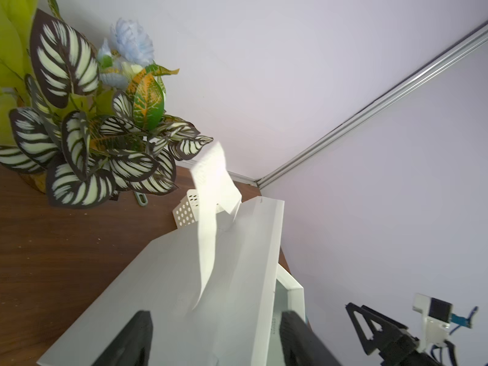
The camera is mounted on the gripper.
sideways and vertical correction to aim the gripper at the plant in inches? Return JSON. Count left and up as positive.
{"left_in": 4.9, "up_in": 2.2}
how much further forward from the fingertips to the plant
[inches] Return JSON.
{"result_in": 5.3}
